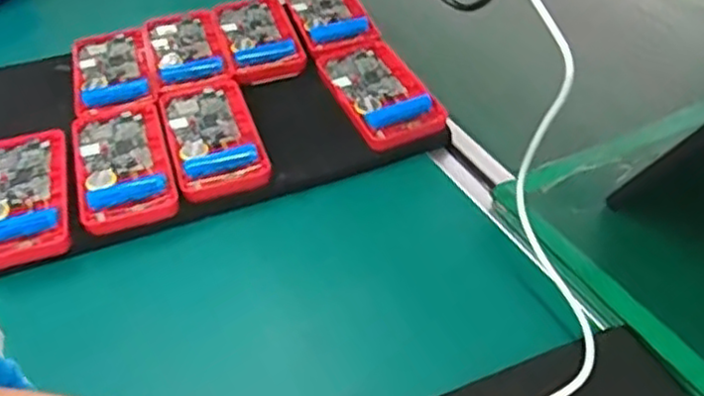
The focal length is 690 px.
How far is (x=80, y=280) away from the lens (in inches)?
18.06

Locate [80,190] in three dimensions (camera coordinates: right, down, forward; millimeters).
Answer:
(-184, -5, 469)

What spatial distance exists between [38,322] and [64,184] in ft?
0.308

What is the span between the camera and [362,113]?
1.714 ft

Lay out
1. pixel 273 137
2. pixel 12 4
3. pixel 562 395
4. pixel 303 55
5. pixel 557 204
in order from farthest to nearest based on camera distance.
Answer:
pixel 12 4 → pixel 303 55 → pixel 273 137 → pixel 557 204 → pixel 562 395

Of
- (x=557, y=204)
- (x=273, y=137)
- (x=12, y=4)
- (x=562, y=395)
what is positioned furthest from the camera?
(x=12, y=4)

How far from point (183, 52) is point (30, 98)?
0.146m

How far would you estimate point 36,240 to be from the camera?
44.0 centimetres

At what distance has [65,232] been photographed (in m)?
0.439

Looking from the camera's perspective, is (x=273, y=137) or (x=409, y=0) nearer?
(x=273, y=137)

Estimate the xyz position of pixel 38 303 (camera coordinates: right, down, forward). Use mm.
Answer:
(-206, 69, 454)

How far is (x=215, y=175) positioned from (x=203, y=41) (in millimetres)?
182

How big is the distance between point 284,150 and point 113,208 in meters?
0.122

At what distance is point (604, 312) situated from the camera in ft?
1.286

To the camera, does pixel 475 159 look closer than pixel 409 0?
Yes

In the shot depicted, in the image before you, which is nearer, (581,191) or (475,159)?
(581,191)

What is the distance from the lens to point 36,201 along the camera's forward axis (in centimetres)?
46.6

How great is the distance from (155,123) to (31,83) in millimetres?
166

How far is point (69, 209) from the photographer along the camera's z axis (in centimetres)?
45.6

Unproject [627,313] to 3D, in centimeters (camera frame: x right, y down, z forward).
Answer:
(15.5, 6.5, 38.8)

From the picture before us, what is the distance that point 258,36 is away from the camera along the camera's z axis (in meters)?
0.613

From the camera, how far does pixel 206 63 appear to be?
1.874 feet

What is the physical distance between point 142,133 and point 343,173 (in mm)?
154
